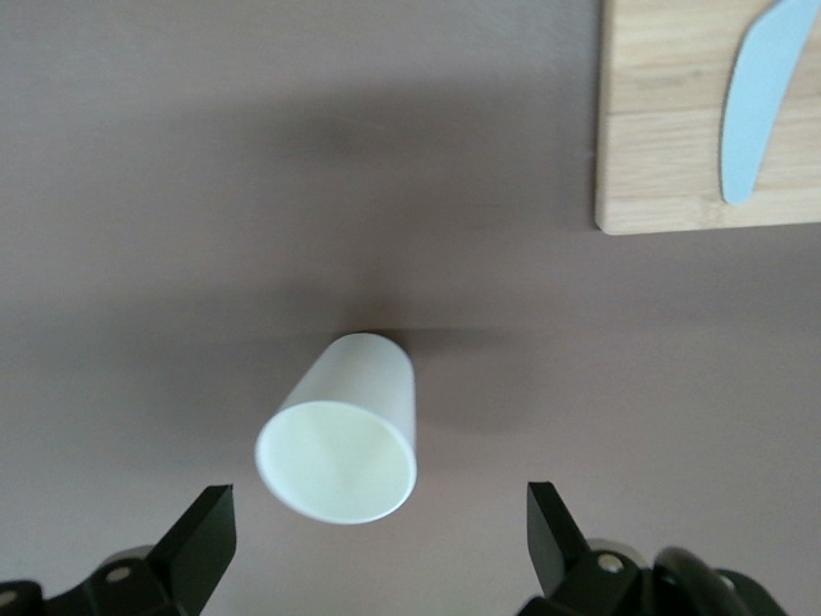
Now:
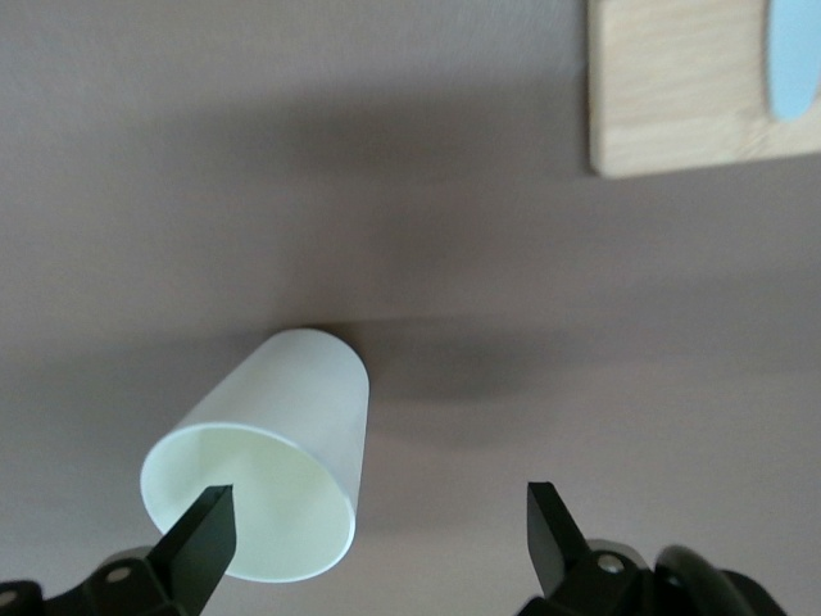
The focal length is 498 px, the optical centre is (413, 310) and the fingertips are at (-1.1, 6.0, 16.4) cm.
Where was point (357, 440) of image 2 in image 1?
[410, 421]
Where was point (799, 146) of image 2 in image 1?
[744, 222]
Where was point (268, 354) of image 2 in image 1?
[343, 353]
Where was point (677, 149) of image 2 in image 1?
[658, 218]
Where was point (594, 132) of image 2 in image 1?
[599, 202]
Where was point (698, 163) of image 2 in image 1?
[673, 229]
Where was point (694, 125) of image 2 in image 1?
[671, 202]
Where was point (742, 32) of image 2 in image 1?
[705, 144]
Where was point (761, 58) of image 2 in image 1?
[718, 162]
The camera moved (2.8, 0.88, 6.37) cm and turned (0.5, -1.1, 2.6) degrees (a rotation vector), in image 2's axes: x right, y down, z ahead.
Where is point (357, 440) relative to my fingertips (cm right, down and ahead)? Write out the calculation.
Same point in image 1: (410, 421)
Lens distortion: small
With the camera's turn undone = (410, 421) rotated by (-0.5, 1.1, -2.6) degrees = (425, 425)
Disparity in x = 425 - 357 = 68 px
Pixels from centre = 425 - 413 = 12 px
Depth = (focal length * move right - pixels from centre * move ahead) / disparity = (498 * 2.8 - 12 * 6.37) / 68 = (1394.4 - 76.44) / 68 = 1317.96 / 68 = 19.4 cm
Right of the camera = (x - centre x) * depth / focal length = (357 - 413) * 19.4 / 498 = -2.2 cm
Down from the camera = (y - centre y) * depth / focal length = (440 - 310) * 19.4 / 498 = 5.1 cm
Offset = (right, down, depth) - fingertips = (-2.2, 5.1, 19.4) - (-1.1, 6.0, 16.4) = (-1.1, -0.9, 3.0) cm
Would the fingertips close on that exact spot? no
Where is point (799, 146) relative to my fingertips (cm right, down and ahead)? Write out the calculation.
Same point in image 1: (744, 222)
Lens distortion: small
With the camera's turn undone = (744, 222) rotated by (-0.5, 1.1, -2.6) degrees = (753, 210)
Disparity in y = 210 - 146 = 64 px
Pixels from centre = 210 - 310 = -100 px
Depth = (focal length * move down - pixels from centre * move ahead) / disparity = (498 * 0.88 - (-100) * 6.37) / 64 = (438.24 - (-637)) / 64 = 1075.24 / 64 = 16.8 cm
Right of the camera ~ 13.2 cm
Down from the camera ~ -5.6 cm
Offset = (right, down, depth) - fingertips = (13.2, -5.6, 16.8) - (-1.1, 6.0, 16.4) = (14.3, -11.6, 0.4) cm
Would the fingertips close on that exact spot? no
